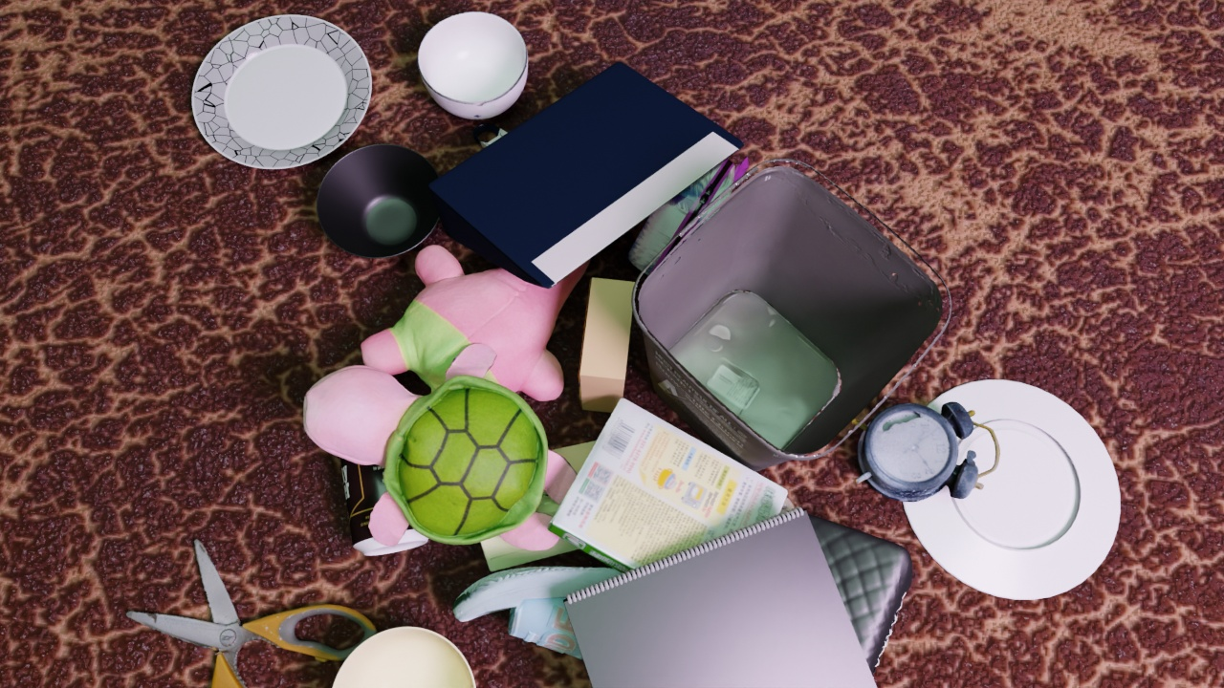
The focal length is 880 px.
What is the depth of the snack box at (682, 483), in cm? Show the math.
Opposite edges: (609, 415), (781, 511)
True size ≈ 16.6 cm
Size in the image = sqrt((781 - 609)^2 + (511 - 415)^2) = 197 px
Distance from the camera = focal length * true size / size in the image = 880 * 16.6 / 197 = 74.2 cm
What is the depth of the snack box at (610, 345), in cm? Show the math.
Opposite edges: (613, 279), (598, 411)
True size ≈ 12.2 cm
Size in the image = sqrt((613 - 598)^2 + (411 - 279)^2) = 133 px
Distance from the camera = focal length * true size / size in the image = 880 * 12.2 / 133 = 80.7 cm
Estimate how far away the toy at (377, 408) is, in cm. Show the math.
Opposite edges: (328, 452), (557, 454)
True size ≈ 19.2 cm
Size in the image = sqrt((557 - 328)^2 + (454 - 452)^2) = 229 px
Distance from the camera = focal length * true size / size in the image = 880 * 19.2 / 229 = 73.8 cm
